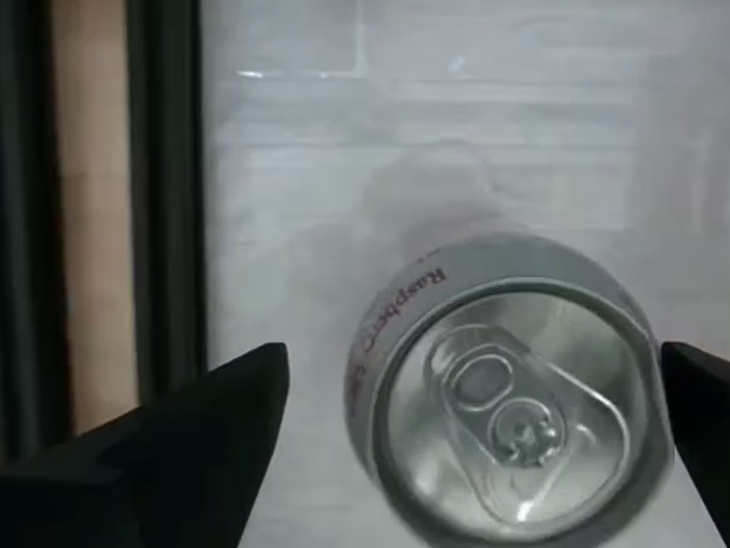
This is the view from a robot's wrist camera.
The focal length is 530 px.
Q: Depth-wise, the can near (509, 402) or the spot at pixel (681, 199): which comes first? Answer in a sentence.
A: It's the can near (509, 402).
Q: Estimate the extra distance from the camera to the spot at pixel (95, 38) compared with the spot at pixel (504, 328). (Unit: metres) Tell me briefly.
A: Just about 0.100 metres.
Q: How far is the spot at pixel (194, 499) from me, looking through this camera? (Unit: metres) Answer in a sentence.
A: Its depth is about 0.077 metres.
Q: Next, the distance between the spot at pixel (681, 199) and the can near (509, 402). (Unit: metres) Tell me briefly.
A: Somewhere around 0.144 metres.
Q: If you stretched a string from the spot at pixel (95, 38) straight to the spot at pixel (504, 328), how long would it be? (Unit: metres) Tell me briefly.
A: 0.187 metres
Q: How far is the spot at pixel (316, 382) from where the picture was taken? (Unit: metres) Tell me briefly.
A: Maybe 0.219 metres.
Q: The spot at pixel (316, 382) from the spot at pixel (193, 276), distance? (Unit: metres) Tell me briefly.
A: ~0.064 metres
